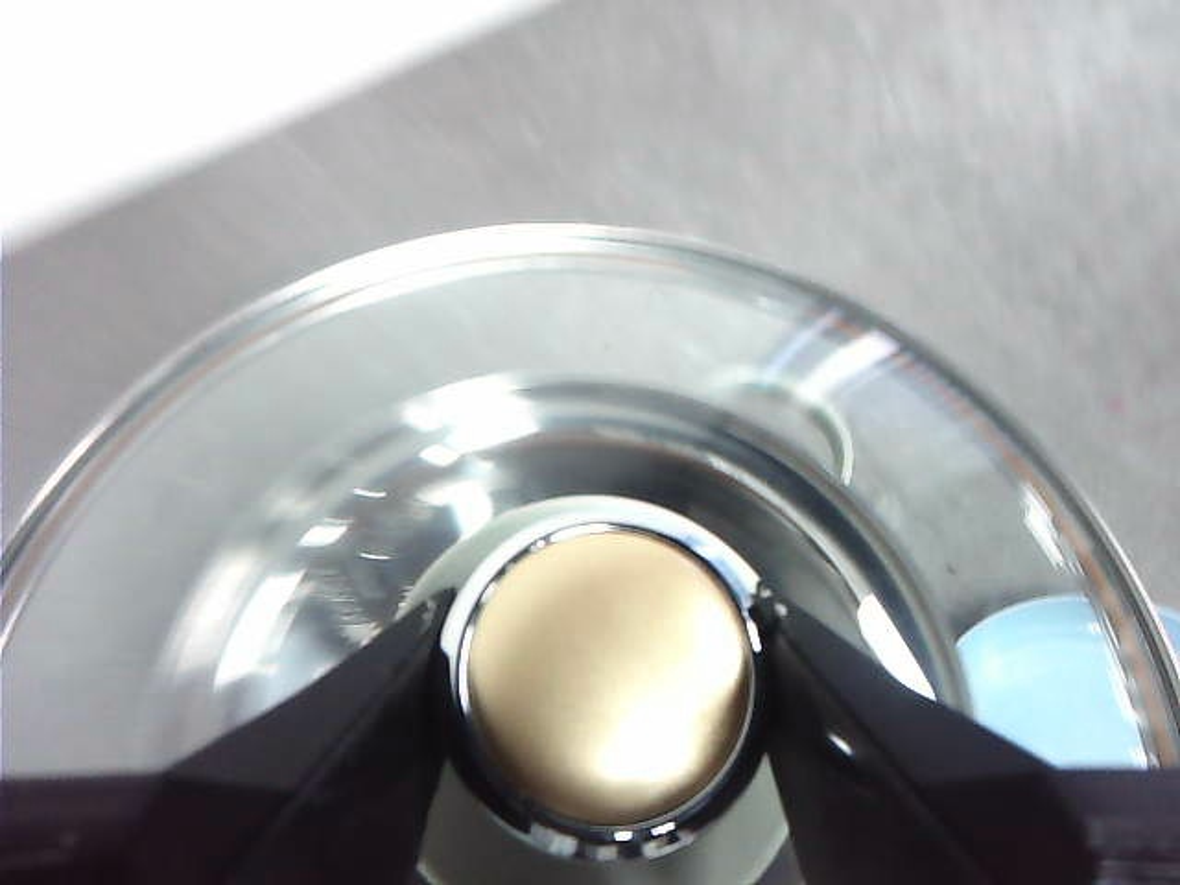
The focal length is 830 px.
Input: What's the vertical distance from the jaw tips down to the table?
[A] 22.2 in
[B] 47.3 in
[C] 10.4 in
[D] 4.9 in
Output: C
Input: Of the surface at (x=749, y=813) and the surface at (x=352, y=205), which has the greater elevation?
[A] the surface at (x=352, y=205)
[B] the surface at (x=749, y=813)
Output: B
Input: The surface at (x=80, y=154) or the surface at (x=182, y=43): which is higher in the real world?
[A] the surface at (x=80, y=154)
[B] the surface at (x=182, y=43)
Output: B
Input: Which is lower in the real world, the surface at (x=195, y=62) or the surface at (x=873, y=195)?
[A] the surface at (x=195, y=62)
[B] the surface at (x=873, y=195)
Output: B
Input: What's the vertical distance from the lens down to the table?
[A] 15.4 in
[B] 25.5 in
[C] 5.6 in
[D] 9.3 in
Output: A
